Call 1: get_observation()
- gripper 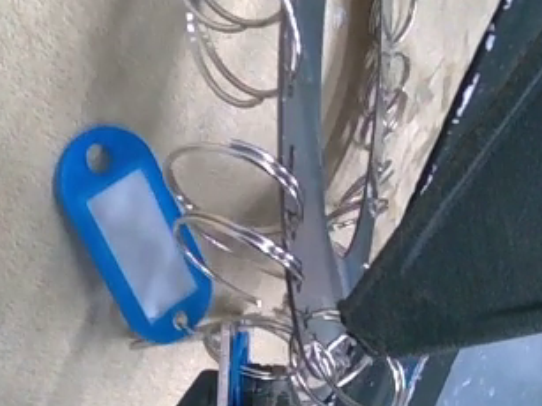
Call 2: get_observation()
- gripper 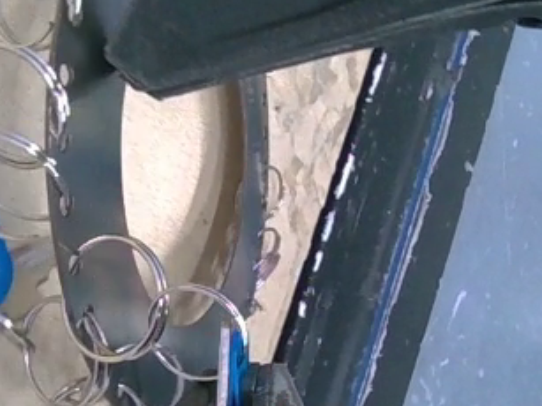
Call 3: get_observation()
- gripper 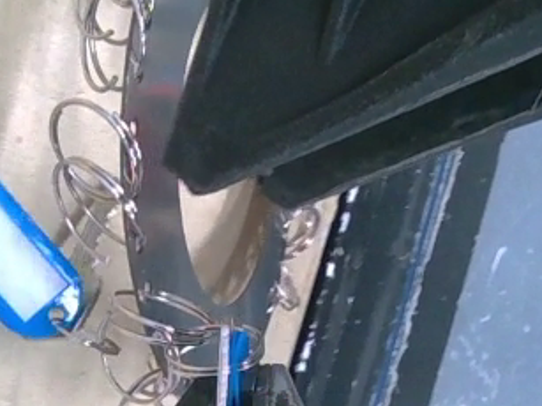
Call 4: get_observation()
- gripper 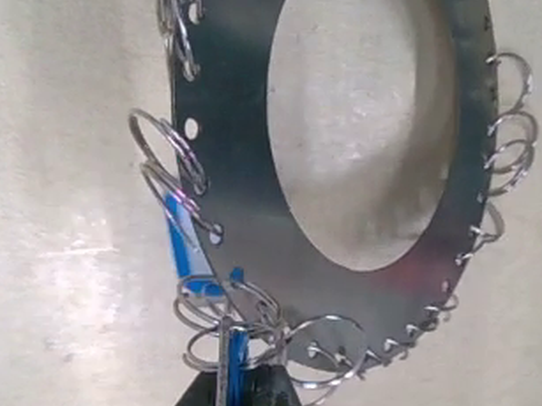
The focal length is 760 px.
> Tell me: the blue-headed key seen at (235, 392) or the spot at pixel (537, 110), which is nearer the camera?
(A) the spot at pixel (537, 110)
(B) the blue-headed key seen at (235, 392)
B
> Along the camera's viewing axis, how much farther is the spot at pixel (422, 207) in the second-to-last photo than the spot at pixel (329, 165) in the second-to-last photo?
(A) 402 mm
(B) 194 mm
B
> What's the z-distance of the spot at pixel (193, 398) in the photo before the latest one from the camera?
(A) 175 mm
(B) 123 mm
B
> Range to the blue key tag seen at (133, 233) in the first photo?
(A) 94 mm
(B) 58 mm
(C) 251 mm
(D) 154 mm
D
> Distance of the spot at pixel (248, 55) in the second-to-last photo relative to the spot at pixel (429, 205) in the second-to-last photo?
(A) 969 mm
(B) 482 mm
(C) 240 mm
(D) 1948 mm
C
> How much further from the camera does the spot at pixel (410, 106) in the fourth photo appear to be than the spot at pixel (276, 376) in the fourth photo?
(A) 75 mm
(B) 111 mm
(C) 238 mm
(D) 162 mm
B
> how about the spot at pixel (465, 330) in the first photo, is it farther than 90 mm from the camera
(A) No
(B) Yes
B
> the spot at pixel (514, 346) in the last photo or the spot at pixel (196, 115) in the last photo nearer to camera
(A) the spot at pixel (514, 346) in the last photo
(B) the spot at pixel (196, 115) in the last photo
B
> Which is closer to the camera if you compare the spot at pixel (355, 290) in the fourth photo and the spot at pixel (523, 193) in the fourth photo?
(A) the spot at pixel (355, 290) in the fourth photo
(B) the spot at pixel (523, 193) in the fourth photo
A
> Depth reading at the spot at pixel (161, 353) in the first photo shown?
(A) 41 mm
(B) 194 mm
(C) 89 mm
B
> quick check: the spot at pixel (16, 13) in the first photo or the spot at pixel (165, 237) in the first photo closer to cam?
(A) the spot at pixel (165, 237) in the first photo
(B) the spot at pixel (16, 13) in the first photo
B
